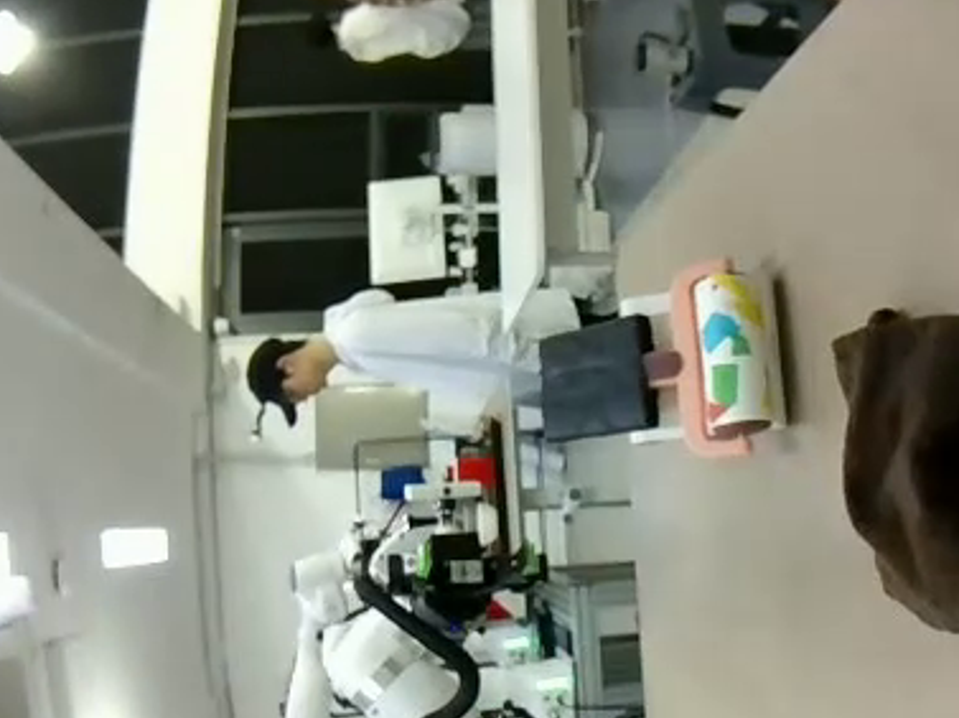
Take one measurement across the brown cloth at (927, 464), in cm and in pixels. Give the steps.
Real size ≈ 14.9 cm
Opposite edges: (911, 318), (946, 629)
Size in the image = √((946 − 911)² + (629 − 318)²) = 313 px
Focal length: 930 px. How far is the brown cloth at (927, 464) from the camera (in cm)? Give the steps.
Distance = focal length × real size / size in the image = 930 × 14.9 / 313 = 44.3 cm
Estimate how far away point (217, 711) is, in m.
4.813
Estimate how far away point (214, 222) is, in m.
5.371
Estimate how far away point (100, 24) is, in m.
4.893
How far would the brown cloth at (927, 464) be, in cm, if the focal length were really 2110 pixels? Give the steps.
Distance = focal length × real size / size in the image = 2110 × 14.9 / 313 = 100.4 cm
